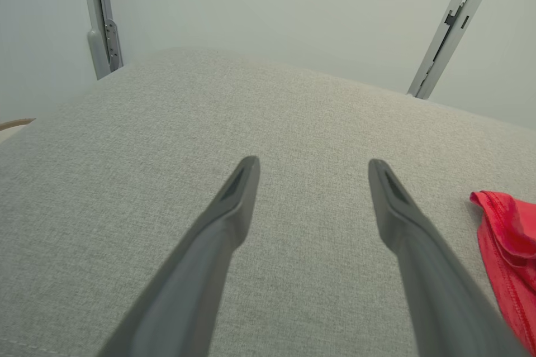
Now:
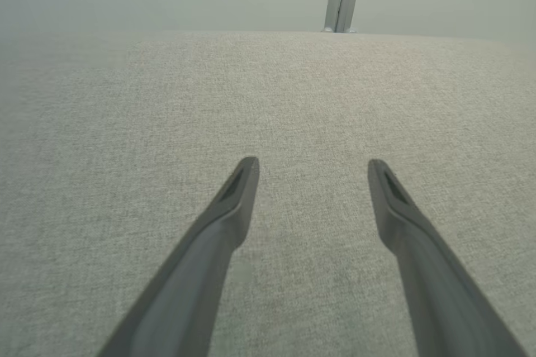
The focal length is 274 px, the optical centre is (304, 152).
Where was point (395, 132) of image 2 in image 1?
[450, 163]
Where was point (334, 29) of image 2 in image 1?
[415, 95]
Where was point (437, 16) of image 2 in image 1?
[508, 106]
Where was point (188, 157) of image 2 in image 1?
[333, 139]
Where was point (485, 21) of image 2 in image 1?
out of view
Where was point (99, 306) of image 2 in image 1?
[297, 182]
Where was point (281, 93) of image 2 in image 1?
[383, 123]
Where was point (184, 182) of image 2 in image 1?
[332, 149]
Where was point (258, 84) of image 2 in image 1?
[370, 115]
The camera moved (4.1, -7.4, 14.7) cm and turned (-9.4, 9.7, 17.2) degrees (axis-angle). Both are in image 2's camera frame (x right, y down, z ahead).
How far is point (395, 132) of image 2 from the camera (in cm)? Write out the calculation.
Match in image 1: (450, 163)
Lens distortion: small
Corrected for the turn = (450, 163) rotated by (9.4, -9.7, -17.2) degrees = (388, 84)
Disparity in y = 84 - 132 = -48 px
Pixels from centre = 84 - 152 = -68 px
Depth = (focal length * move down - pixels from centre * move ahead) / disparity = (274 * (-7.4) - (-68) * 14.7) / (-48) = (-2027.6 - (-999.6)) / (-48) = -1028 / (-48) = 21.4 cm
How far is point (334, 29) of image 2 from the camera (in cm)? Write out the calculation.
Match in image 1: (415, 95)
Lens distortion: small
Corrected for the turn = (415, 95) rotated by (9.4, -9.7, -17.2) degrees = (341, 26)
Disparity in x = 341 - 334 = 7 px, too small to triangulate
Depth ~ 74.9 cm
